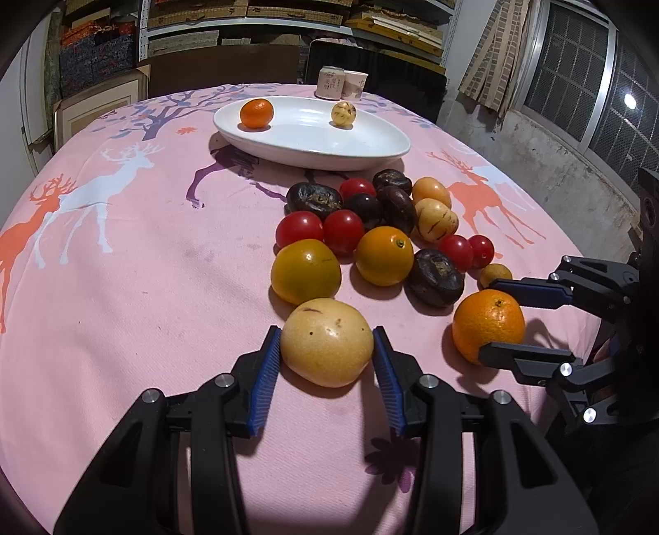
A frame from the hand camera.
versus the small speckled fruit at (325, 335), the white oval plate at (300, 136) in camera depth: farther
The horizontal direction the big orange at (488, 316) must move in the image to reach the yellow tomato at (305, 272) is left.
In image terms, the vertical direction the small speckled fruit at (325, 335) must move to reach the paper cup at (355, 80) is up.
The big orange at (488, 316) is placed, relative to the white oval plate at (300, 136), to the right in this shot.
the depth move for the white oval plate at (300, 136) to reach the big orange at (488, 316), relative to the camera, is closer
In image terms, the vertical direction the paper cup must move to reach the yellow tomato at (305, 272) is down.
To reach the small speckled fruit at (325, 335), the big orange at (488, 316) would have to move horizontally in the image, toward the left.
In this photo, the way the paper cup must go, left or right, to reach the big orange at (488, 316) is right.
